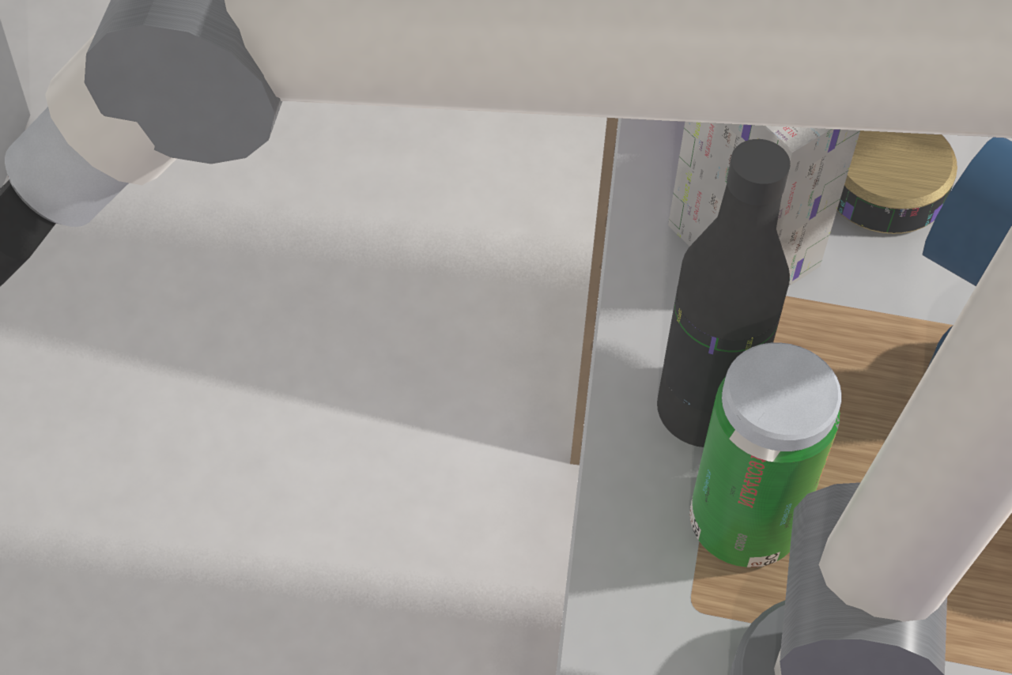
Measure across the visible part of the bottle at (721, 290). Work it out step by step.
Physical size ≈ 5.7 cm
Edge pixels: (679, 279), (782, 306)
Size in the image = √((782 - 679)² + (306 - 279)²) = 106 px
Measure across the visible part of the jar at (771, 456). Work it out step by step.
Physical size ≈ 6.4 cm
Edge pixels: (705, 440), (822, 469)
Size in the image = √((822 - 705)² + (469 - 440)²) = 121 px
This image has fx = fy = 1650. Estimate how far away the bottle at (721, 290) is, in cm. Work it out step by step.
Depth = focal length × physical size / size in the image = 1650 × 5.7 / 106 = 88.7 cm
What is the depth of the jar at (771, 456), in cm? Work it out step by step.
Depth = focal length × physical size / size in the image = 1650 × 6.4 / 121 = 87.3 cm
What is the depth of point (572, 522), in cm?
197.9
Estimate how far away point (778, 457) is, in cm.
85.7
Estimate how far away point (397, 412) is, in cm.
206.2
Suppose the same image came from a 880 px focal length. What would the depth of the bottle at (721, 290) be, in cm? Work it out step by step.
Depth = focal length × physical size / size in the image = 880 × 5.7 / 106 = 47.3 cm
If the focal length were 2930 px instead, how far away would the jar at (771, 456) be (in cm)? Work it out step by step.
Depth = focal length × physical size / size in the image = 2930 × 6.4 / 121 = 155.0 cm
